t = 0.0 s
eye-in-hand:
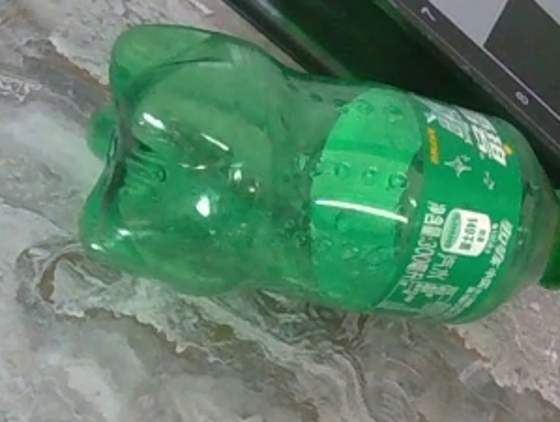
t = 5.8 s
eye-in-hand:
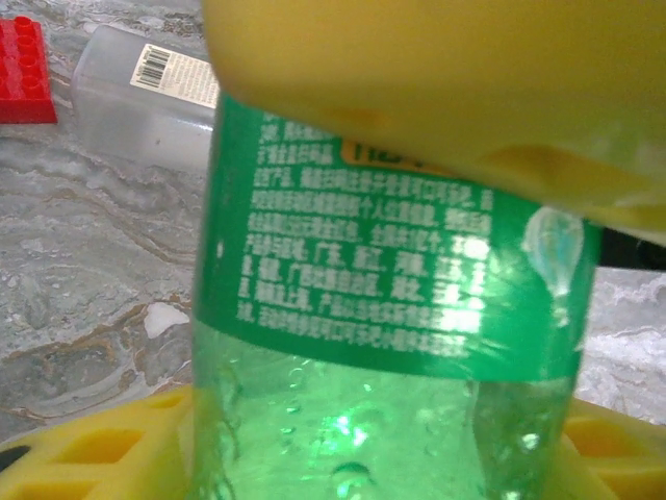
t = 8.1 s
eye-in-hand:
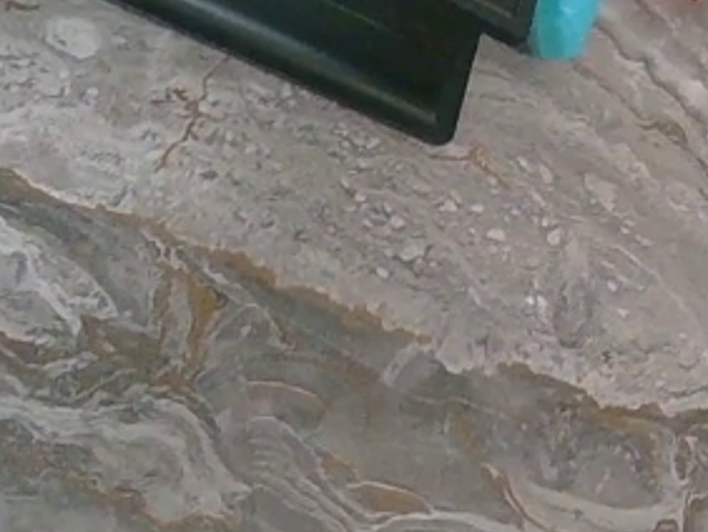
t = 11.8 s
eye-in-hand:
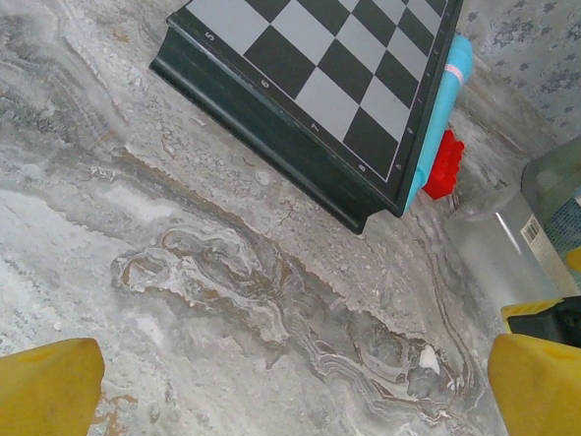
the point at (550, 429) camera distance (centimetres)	7.3
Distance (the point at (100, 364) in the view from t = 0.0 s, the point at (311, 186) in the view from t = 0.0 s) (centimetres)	7.0
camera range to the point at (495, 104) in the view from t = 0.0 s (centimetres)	22.3
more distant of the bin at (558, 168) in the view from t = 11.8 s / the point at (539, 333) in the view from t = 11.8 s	bin at (558, 168) in the view from t = 11.8 s
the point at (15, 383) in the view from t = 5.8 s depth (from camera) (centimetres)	18.0
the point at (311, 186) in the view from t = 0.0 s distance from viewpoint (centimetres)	16.4
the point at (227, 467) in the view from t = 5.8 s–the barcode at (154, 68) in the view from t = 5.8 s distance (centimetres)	21.5
